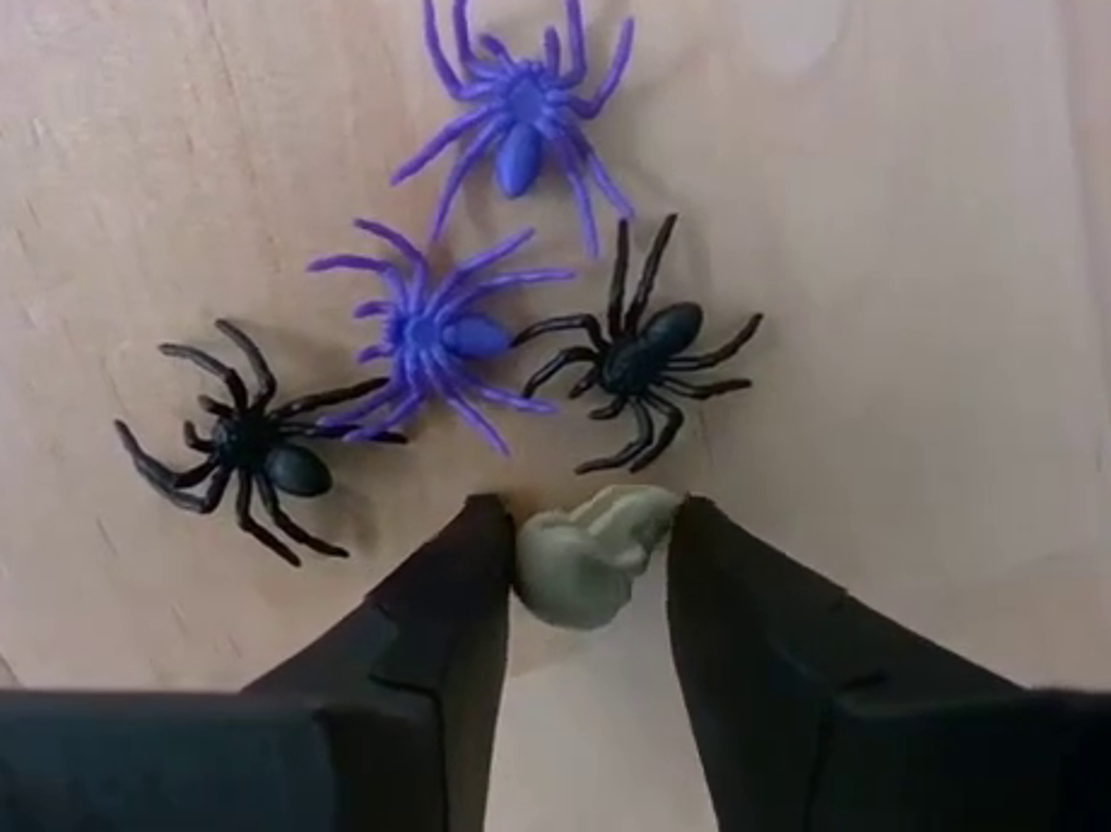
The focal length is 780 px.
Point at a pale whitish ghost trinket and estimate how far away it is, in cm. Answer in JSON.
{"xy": [582, 546], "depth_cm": 9.6}
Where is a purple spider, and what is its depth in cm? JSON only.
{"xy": [524, 116], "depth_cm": 9.1}
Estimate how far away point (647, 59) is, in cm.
9.3
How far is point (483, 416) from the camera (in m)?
0.100
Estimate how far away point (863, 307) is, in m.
0.103
